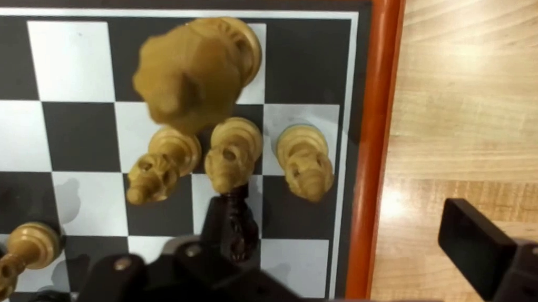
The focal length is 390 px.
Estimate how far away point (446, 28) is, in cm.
21.2
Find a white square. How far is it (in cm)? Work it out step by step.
Location: (293, 274)
Opposite edges: (261, 266), (326, 269)
Span in pixels = √((326 - 261)² + (269 - 266)²) = 65 px
Real span ≈ 4.0 cm
Depth = focal length · real span / span in pixels = 390 · 4.0 / 65 = 24.0 cm
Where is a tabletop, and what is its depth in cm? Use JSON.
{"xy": [476, 111], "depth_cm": 22.6}
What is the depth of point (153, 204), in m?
0.226
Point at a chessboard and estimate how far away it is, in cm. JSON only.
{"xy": [11, 137], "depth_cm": 21.6}
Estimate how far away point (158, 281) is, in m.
0.109
